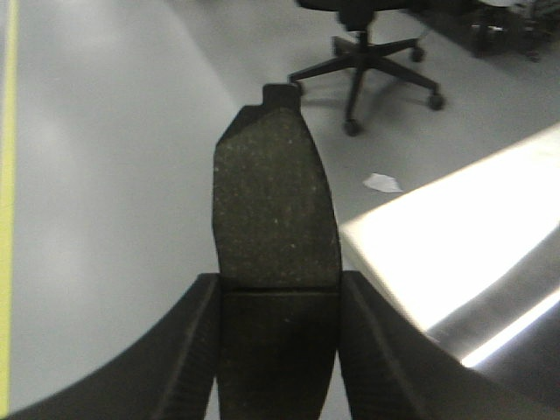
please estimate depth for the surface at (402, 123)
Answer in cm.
166.9cm.
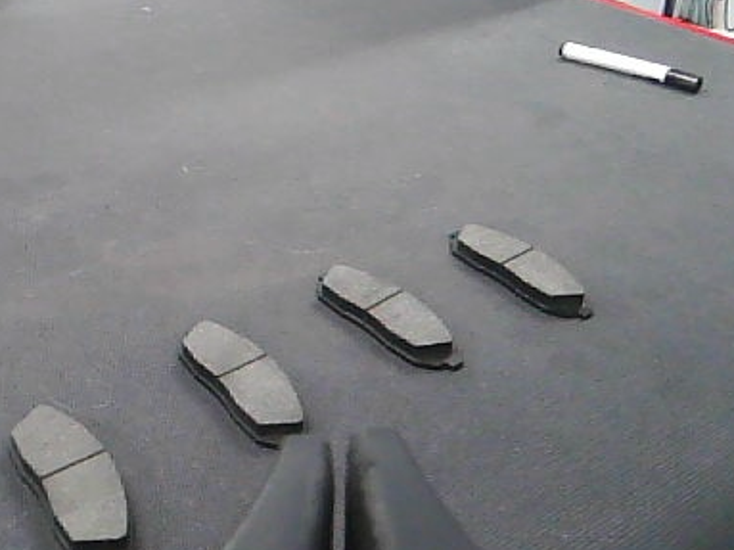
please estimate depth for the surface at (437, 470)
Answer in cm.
46.5cm.
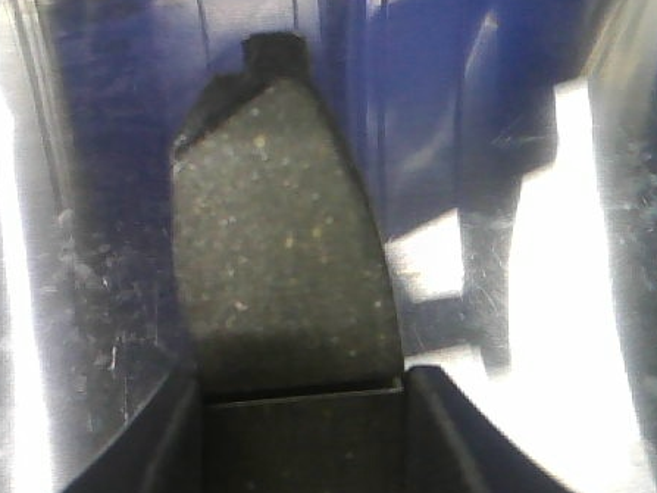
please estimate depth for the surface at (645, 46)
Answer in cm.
53.0cm.
